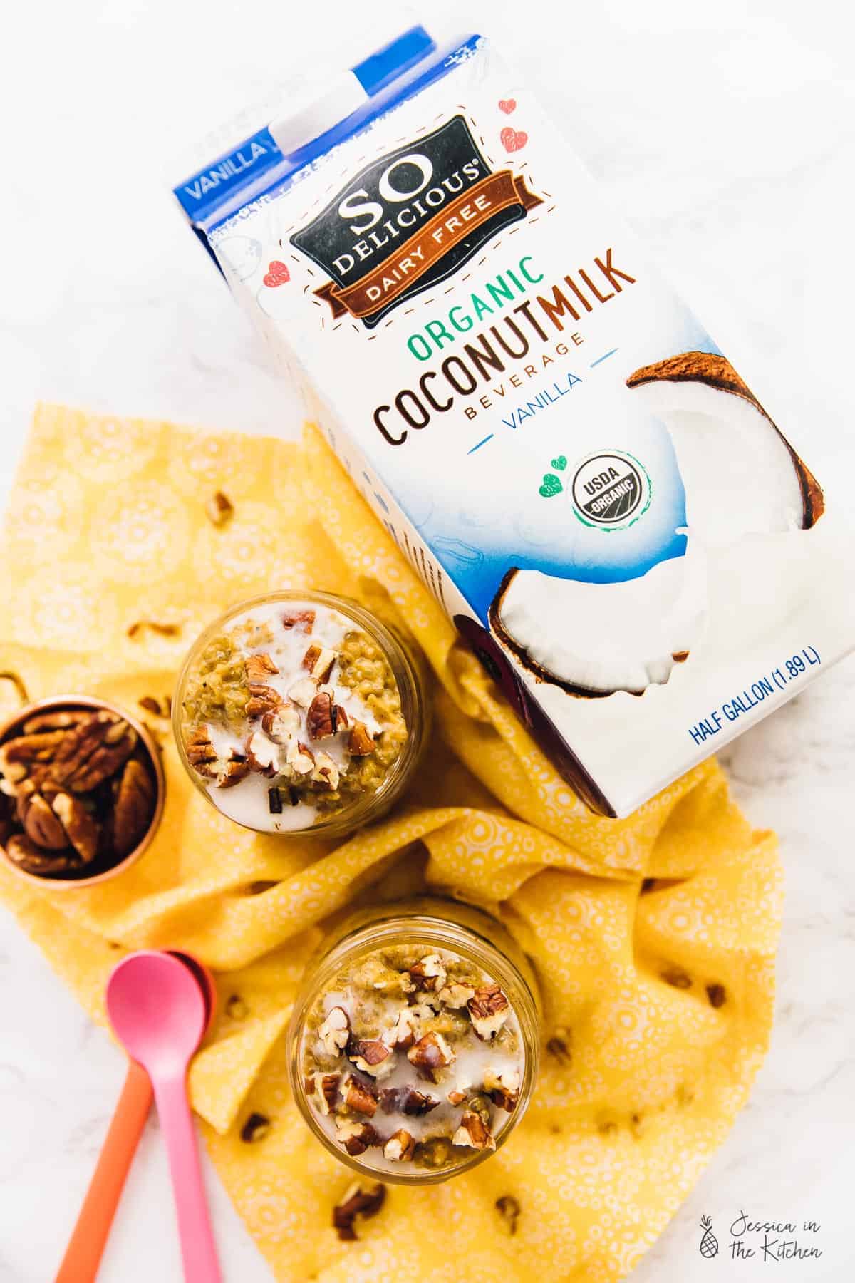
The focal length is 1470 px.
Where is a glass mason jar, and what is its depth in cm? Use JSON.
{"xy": [402, 1074], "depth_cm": 44.8}
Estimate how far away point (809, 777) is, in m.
0.531
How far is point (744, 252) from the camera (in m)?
0.536
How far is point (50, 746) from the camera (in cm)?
50.1
